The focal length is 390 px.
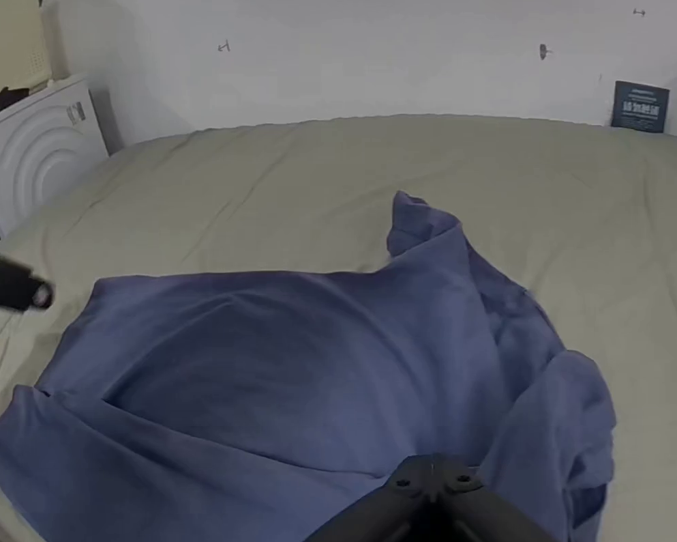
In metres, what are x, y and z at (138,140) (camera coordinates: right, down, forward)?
(-0.869, -0.545, 1.479)

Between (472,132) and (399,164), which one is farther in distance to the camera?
(472,132)

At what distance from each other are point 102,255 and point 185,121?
37.08 inches

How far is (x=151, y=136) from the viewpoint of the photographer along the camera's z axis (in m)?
1.443

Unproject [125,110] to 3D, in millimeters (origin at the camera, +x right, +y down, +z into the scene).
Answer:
(-915, -655, 1411)

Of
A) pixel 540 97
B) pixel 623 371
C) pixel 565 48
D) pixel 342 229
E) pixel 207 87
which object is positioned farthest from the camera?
pixel 207 87

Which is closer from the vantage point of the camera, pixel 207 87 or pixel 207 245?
pixel 207 245

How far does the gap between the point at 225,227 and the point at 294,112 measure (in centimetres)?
76.5

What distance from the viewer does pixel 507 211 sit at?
19.12 inches

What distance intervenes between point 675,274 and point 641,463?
256mm

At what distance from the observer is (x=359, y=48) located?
3.352 ft

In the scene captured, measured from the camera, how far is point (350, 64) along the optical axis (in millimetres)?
1058

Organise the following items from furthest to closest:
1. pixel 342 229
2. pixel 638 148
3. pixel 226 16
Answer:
pixel 226 16 > pixel 638 148 > pixel 342 229

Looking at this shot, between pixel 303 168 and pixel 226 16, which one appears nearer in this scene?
pixel 303 168

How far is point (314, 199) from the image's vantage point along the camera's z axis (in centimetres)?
60.0

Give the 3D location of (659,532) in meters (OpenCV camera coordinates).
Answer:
(0.199, 0.174, 0.150)

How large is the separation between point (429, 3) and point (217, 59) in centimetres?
70.7

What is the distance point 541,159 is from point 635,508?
618mm

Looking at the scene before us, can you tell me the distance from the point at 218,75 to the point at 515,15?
0.950 m

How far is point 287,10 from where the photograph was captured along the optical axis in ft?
3.333

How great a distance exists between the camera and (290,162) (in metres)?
0.775

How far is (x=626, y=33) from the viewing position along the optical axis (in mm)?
724

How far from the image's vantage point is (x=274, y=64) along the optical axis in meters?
1.130
